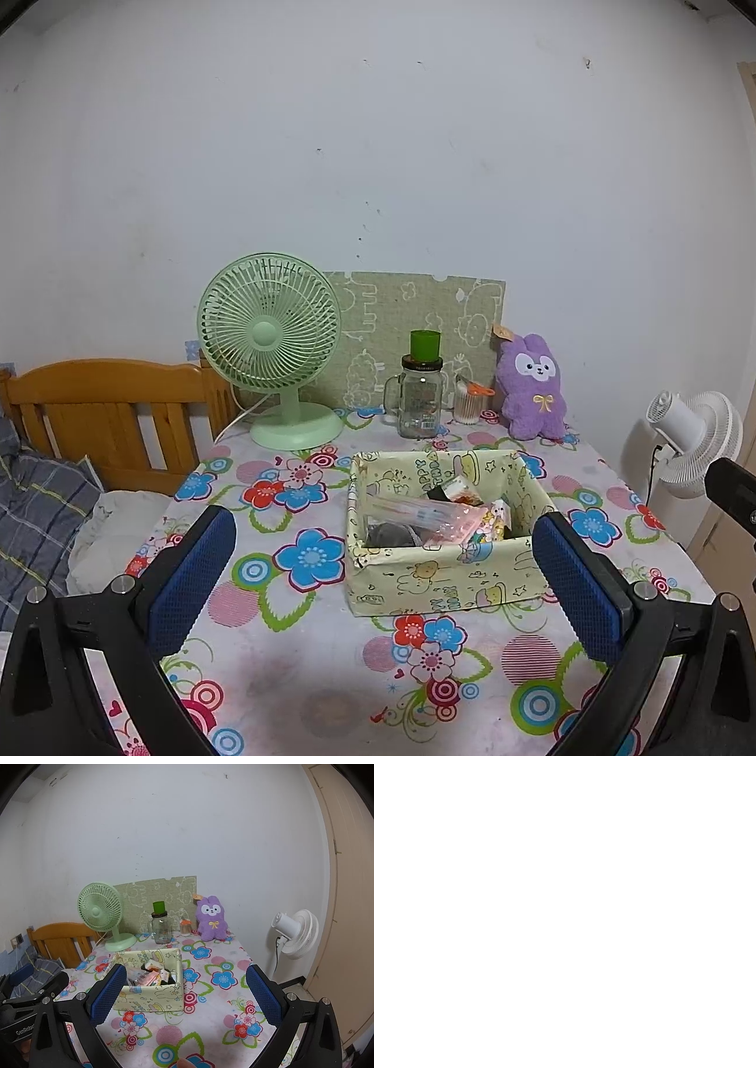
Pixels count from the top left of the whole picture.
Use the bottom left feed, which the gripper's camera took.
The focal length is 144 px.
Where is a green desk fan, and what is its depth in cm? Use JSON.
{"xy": [100, 911], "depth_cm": 49.3}
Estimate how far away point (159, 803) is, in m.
0.532
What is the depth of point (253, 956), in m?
0.861
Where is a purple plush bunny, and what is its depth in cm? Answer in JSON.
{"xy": [211, 918], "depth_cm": 63.2}
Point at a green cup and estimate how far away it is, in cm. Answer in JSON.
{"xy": [159, 906], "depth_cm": 59.9}
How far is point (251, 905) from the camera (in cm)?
74.2
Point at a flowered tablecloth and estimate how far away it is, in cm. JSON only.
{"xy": [224, 1000], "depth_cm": 32.2}
